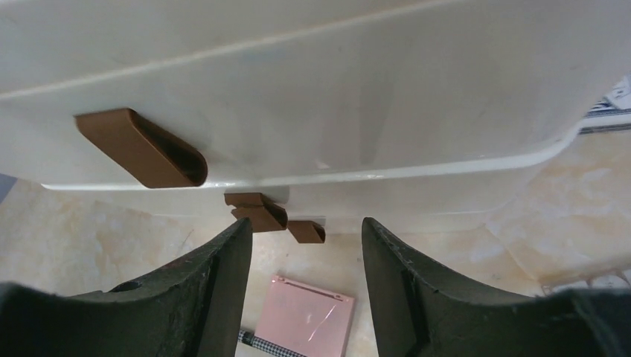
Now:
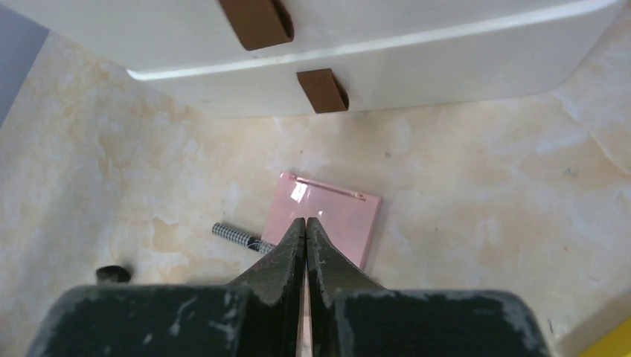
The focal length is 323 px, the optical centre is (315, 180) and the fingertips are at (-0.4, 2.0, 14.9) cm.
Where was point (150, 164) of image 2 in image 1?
[148, 261]
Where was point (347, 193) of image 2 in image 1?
[328, 294]
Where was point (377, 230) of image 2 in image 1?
[353, 325]
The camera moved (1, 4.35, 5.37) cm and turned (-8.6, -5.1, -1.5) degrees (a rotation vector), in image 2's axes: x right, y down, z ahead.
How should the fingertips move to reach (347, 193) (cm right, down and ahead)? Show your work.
Match in image 1: (328, 294)
Lens distortion: small
With the camera's turn undone = (328, 294) rotated by (8.6, 5.1, 1.5) degrees = (354, 243)
Parallax in y = 243 − 193 = 50 px
Pixels from centre = 243 − 180 = 63 px
Depth = (focal length × move down − pixels from centre × move ahead) / parallax = (323 × 4.35 − 63 × 5.37) / 50 = (1405.05 − 338.31) / 50 = 1066.74 / 50 = 21.3 cm
Right of the camera = (x − centre x) × depth / focal length = (347 − 315) × 21.3 / 323 = 2.1 cm
Down from the camera = (y − centre y) × depth / focal length = (193 − 180) × 21.3 / 323 = 0.9 cm
From the fingertips = (right, down, depth) − fingertips = (2.1, 0.9, 21.3) − (-0.4, 2.0, 14.9) = (2.5, -1.1, 6.4) cm
Would the fingertips close on that exact spot? no
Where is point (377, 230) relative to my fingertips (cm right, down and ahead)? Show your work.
Match in image 1: (353, 325)
Lens distortion: small
With the camera's turn undone = (353, 325) rotated by (8.6, 5.1, 1.5) degrees = (377, 273)
Parallax in y = 273 − 230 = 43 px
Pixels from centre = 273 − 180 = 93 px
Depth = (focal length × move down − pixels from centre × move ahead) / parallax = (323 × 4.35 − 93 × 5.37) / 43 = (1405.05 − 499.41) / 43 = 905.64 / 43 = 21.1 cm
Right of the camera = (x − centre x) × depth / focal length = (377 − 315) × 21.1 / 323 = 4.1 cm
Down from the camera = (y − centre y) × depth / focal length = (230 − 180) × 21.1 / 323 = 3.3 cm
From the fingertips = (right, down, depth) − fingertips = (4.1, 3.3, 21.1) − (-0.4, 2.0, 14.9) = (4.5, 1.3, 6.2) cm
Would the fingertips close on that exact spot? no
